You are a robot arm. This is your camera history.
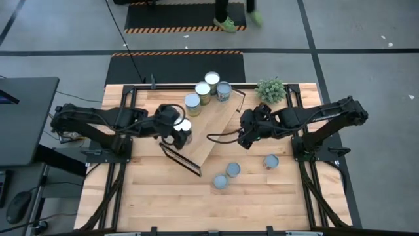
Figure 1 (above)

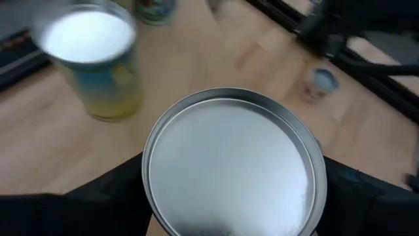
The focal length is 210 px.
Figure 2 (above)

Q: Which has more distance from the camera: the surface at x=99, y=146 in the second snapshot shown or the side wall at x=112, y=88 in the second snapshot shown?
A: That's the surface at x=99, y=146 in the second snapshot shown.
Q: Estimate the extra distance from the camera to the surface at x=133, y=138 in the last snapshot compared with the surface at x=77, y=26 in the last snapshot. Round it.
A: Approximately 7 centimetres.
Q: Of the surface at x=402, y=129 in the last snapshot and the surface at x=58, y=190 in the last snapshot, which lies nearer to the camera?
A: It looks like the surface at x=58, y=190 in the last snapshot is nearer.
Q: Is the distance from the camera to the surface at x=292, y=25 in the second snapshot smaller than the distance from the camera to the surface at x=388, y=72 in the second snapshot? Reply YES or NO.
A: NO
